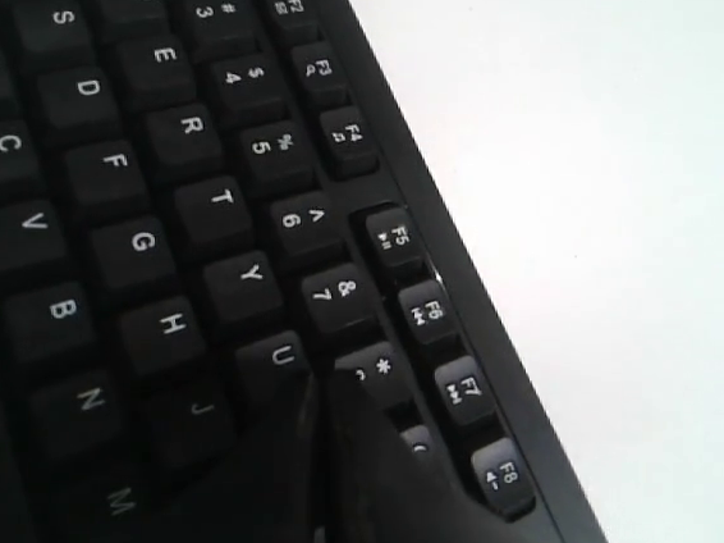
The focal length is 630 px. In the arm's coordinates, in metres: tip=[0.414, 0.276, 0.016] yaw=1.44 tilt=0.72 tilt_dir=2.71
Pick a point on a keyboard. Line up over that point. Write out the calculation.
Keyboard: at (177, 211)
Where the gripper would land: (308, 451)
Error right in the image ≈ -0.031 m
Error up in the image ≈ 0.049 m
Image right, in the arm's axes = (cos(yaw), sin(yaw)) = (cos(1.44), sin(1.44)) = (0.130, 0.991)
Image up, in the arm's axes = (-sin(yaw), cos(yaw)) = (-0.991, 0.130)
Move = error right × image right + error up × image up = -0.031 × (0.130, 0.991) + 0.049 × (-0.991, 0.130) = (-0.053, -0.024) m
Goal = tip + move = (0.414, 0.276) + (-0.053, -0.024) = (0.361, 0.252) m
Distance to move = √((-0.053)² + (-0.024)²) = 0.058 m
Lined up before the move (within 0.02 m)? 0.058 ≥ 0.02, so no
